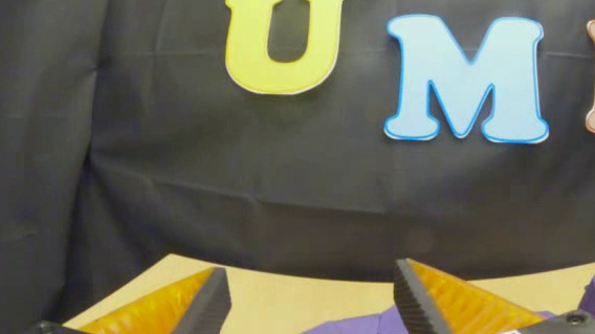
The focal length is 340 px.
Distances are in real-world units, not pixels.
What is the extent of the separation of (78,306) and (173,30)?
1217 millimetres

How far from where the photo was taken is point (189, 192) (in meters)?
0.932

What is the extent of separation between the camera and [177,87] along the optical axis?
37.36 inches

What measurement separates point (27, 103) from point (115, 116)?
1.089 ft

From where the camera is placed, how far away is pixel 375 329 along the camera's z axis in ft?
1.767

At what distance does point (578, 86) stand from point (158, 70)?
1229 millimetres

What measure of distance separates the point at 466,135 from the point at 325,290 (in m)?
0.503

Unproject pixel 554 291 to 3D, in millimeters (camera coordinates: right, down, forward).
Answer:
(578, 362, 557)

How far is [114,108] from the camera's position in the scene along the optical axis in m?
1.027

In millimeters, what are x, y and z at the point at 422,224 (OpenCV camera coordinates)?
(287, 160, 735)

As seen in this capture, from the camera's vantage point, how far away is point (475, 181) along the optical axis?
0.691 meters

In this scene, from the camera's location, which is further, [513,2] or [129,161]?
[129,161]

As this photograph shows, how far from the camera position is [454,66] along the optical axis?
674 mm

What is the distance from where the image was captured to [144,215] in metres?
1.002

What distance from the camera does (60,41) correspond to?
90.9cm

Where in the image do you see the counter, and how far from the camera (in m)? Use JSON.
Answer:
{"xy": [278, 304], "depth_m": 0.639}

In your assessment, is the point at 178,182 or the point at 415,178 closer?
the point at 415,178
